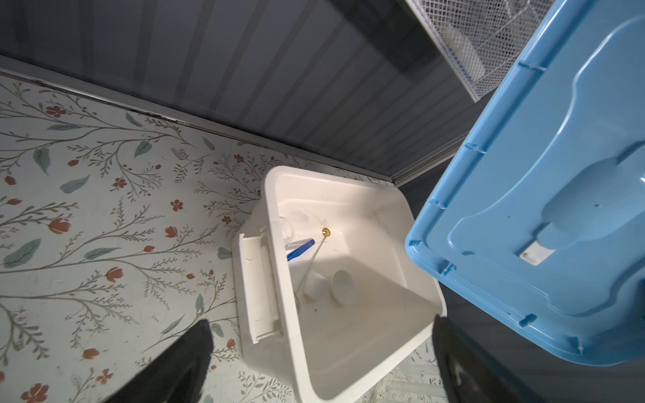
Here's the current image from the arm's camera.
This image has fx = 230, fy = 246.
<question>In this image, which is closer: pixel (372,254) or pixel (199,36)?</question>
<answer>pixel (199,36)</answer>
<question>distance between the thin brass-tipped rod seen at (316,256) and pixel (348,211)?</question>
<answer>about 111 mm</answer>
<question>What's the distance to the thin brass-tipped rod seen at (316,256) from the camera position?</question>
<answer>about 475 mm</answer>
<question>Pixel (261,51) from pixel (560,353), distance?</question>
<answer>about 544 mm</answer>
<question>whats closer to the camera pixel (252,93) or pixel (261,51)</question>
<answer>pixel (261,51)</answer>
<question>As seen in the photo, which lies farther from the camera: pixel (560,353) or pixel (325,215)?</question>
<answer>pixel (325,215)</answer>
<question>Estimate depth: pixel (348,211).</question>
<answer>about 456 mm</answer>
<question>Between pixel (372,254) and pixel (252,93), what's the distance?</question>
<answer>about 393 mm</answer>
